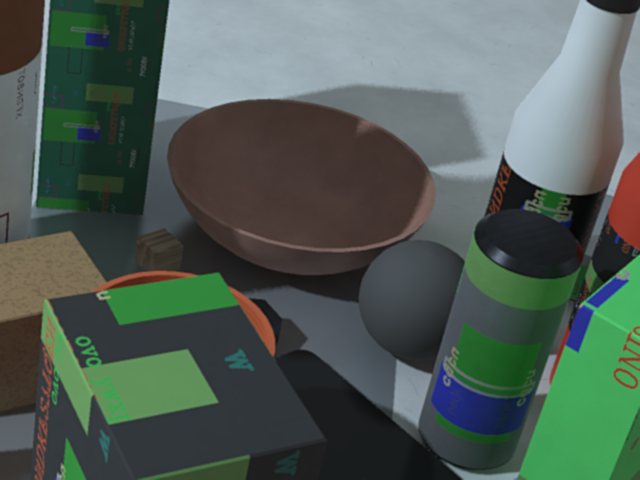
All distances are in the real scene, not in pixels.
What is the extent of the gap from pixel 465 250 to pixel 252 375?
0.41 metres

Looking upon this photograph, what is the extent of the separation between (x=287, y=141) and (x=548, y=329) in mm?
288

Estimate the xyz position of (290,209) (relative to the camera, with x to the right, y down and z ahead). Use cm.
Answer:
(-1.9, -1.9, 87.9)

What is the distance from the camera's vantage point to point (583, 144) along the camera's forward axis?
2.371 feet

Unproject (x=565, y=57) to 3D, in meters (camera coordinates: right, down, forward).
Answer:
(0.126, -0.094, 0.718)

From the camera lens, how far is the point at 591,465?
1.921 feet

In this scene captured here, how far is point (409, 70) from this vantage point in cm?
106.6

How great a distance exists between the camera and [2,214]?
708 millimetres

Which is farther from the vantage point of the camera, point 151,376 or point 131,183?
point 131,183

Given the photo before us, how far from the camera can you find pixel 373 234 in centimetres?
86.2

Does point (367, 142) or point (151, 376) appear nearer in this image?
point (151, 376)

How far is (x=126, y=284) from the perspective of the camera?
25.47 inches

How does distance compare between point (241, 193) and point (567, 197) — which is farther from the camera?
point (241, 193)

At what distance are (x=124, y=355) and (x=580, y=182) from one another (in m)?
0.33

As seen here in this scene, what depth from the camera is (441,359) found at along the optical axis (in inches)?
27.66

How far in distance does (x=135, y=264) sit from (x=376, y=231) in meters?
0.15

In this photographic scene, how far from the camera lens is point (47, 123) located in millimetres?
806

